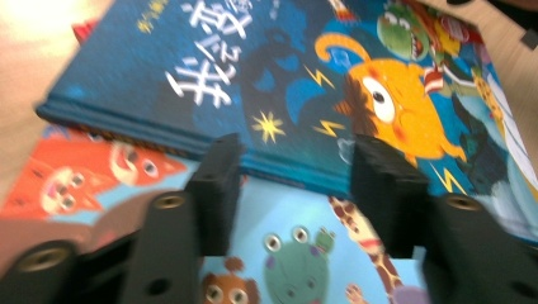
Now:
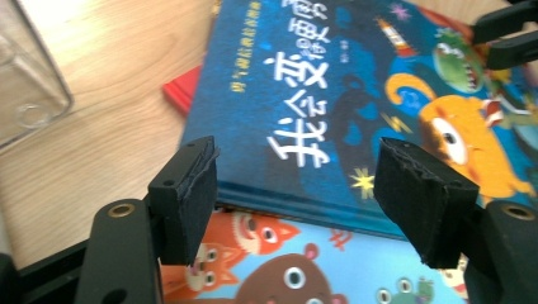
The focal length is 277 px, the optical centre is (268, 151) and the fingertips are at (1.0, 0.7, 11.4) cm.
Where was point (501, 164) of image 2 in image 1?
[433, 127]
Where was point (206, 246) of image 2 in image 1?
[71, 169]
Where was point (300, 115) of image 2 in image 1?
[208, 58]
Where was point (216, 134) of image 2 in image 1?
[108, 65]
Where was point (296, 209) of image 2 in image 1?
[182, 143]
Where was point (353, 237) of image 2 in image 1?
[248, 180]
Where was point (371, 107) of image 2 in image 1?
[292, 59]
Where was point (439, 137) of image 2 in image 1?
[367, 95]
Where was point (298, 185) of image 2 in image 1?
[190, 121]
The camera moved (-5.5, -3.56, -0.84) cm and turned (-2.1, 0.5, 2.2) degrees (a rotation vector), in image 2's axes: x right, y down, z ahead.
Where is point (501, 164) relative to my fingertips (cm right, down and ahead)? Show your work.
Match in image 1: (433, 127)
Lens distortion: small
Corrected for the turn = (433, 127) rotated by (2.1, -0.5, -2.2) degrees = (429, 111)
Disparity in x = 429 - 501 = -72 px
Pixels from centre = 429 - 268 = 161 px
Depth = (focal length · move right - pixels from centre · move ahead) / disparity = (277 · (-5.5) - 161 · (-0.84)) / (-72) = (-1523.5 - (-135.24)) / (-72) = -1388.26 / (-72) = 19.3 cm
Right of the camera ≈ 16.5 cm
Down from the camera ≈ 0.9 cm
From the fingertips = (right, down, depth) - fingertips = (16.5, 0.9, 19.3) - (1.0, 0.7, 11.4) = (15.5, 0.2, 7.9) cm
Would the fingertips close on that exact spot? no
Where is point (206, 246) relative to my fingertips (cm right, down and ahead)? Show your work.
Match in image 1: (71, 169)
Lens distortion: small
Corrected for the turn = (71, 169) rotated by (2.1, -0.5, -2.2) degrees = (68, 167)
Disparity in x = 68 - 206 = -138 px
Pixels from centre = 68 - 268 = -200 px
Depth = (focal length · move right - pixels from centre · move ahead) / disparity = (277 · (-5.5) - (-200) · (-0.84)) / (-138) = (-1523.5 - 168) / (-138) = -1691.5 / (-138) = 12.3 cm
Right of the camera = (x - centre x) · depth / focal length = (206 - 268) · 12.3 / 277 = -2.8 cm
Down from the camera = (y - centre y) · depth / focal length = (246 - 151) · 12.3 / 277 = 4.2 cm
From the fingertips = (right, down, depth) - fingertips = (-2.8, 4.2, 12.3) - (1.0, 0.7, 11.4) = (-3.8, 3.5, 0.9) cm
Would the fingertips close on that exact spot? no
